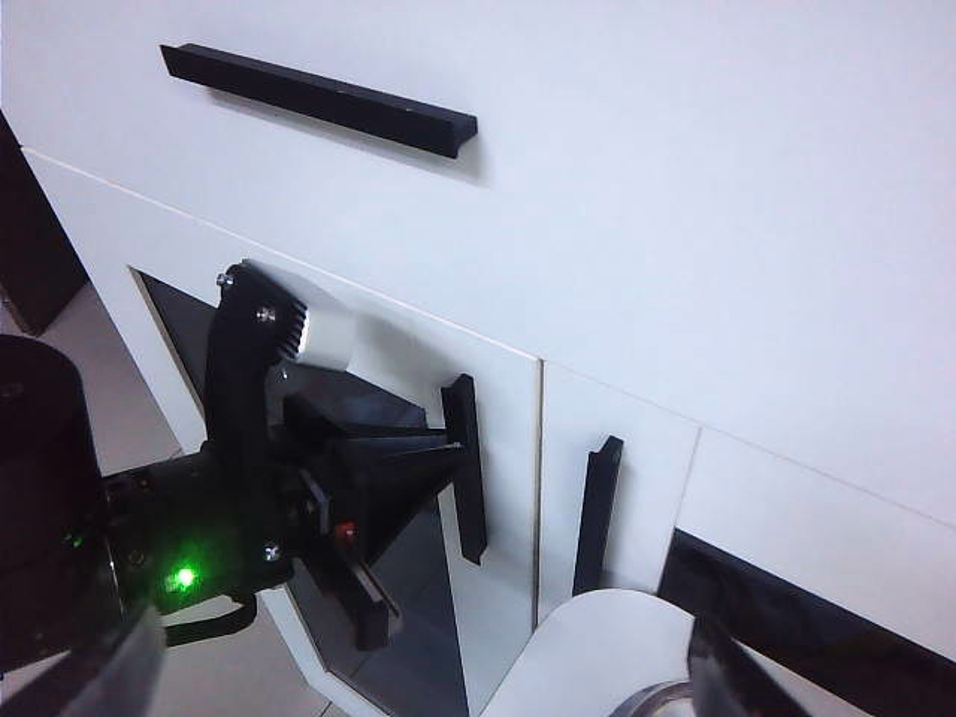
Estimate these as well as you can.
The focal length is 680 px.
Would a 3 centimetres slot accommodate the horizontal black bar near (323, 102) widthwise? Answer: yep
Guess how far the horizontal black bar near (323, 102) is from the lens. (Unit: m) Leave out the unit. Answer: 0.243
